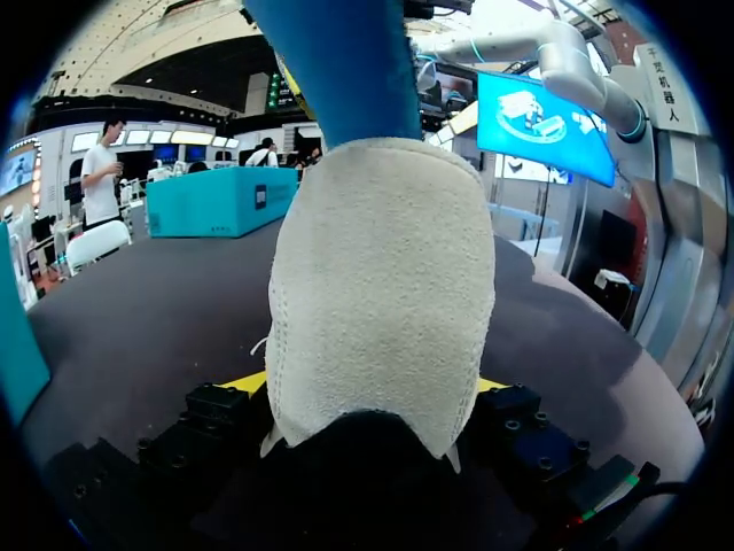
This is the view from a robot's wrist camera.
Question: Does the spot at (286, 111) fall at a range of less than 100 inches from the camera? Write 1 for yes and 0 for no.
Answer: 0

Question: Estimate the camera's range to the spot at (356, 308). I need it in inches. Use a full sentence.
Answer: The spot at (356, 308) has a depth from the camera of 2.4 inches.

Question: Could you figure out which of the spot at (525, 352) and the spot at (290, 363) is farther away? Use a full sentence.
Answer: In terms of distance to the camera, between the spot at (525, 352) and the spot at (290, 363) the larger belongs to the spot at (525, 352).

Question: How far does the spot at (177, 320) lie from the point of view of this shot (inches)? Use a full sentence.
Answer: The camera's distance to the spot at (177, 320) comes out to 6.7 inches.

